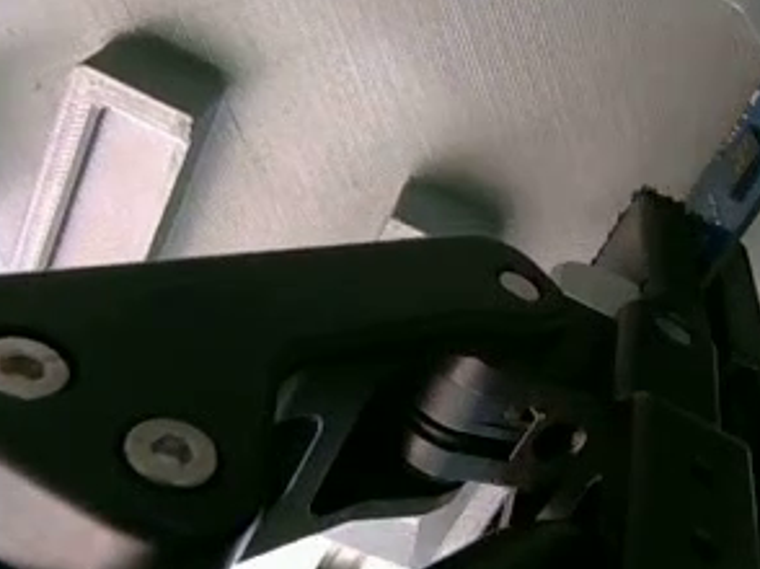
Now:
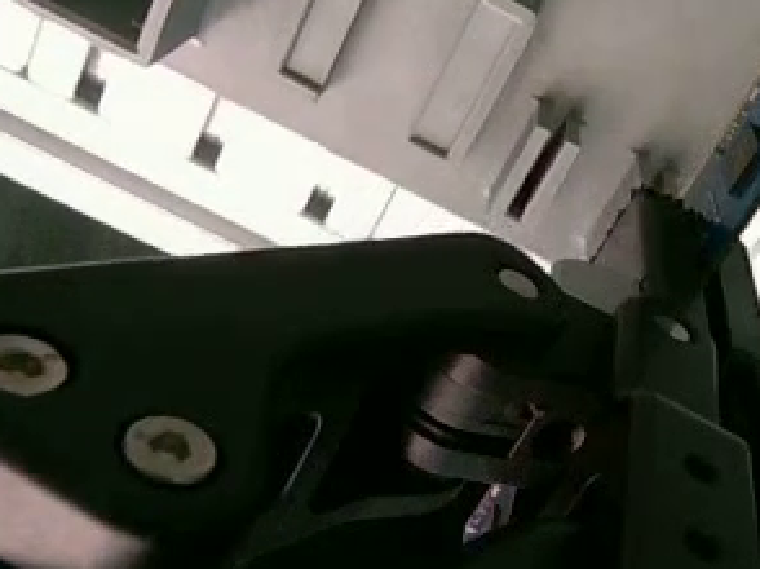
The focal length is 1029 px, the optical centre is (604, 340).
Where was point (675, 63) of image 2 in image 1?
hidden
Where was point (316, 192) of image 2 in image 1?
hidden
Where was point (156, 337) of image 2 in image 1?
on the gripper
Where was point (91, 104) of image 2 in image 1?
out of view
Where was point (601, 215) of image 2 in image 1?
hidden
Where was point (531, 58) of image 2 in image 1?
hidden
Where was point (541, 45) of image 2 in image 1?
hidden
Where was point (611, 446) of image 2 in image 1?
on the gripper
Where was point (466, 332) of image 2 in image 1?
on the gripper
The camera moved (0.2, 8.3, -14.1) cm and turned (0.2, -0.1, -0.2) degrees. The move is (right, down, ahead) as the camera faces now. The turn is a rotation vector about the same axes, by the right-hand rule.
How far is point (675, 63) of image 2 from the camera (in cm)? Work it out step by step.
Match in image 1: hidden, so can't triangulate
Estimated depth ≈ 31.7 cm
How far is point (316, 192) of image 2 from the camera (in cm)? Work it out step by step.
Match in image 1: hidden, so can't triangulate
Estimated depth ≈ 34.6 cm
